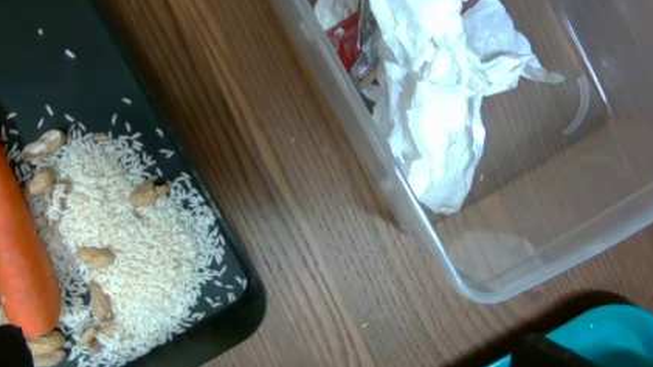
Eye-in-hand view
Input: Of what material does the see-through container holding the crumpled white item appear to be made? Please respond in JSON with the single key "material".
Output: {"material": "plastic"}
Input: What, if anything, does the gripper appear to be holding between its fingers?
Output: Nothing
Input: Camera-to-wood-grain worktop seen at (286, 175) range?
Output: 12.4 in
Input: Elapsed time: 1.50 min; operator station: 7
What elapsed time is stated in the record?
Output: 1.50 min
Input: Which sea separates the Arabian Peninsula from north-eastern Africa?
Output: The Red Sea
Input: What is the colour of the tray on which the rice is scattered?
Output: Black
